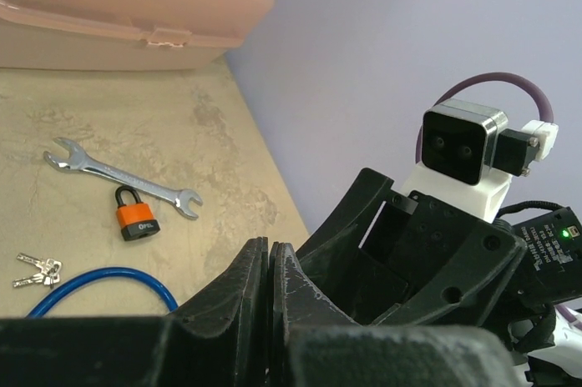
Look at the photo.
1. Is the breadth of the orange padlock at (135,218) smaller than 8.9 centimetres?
Yep.
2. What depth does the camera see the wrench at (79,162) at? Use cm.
Roughly 43.7 centimetres.
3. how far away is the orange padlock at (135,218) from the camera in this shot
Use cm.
Roughly 45.0 centimetres.
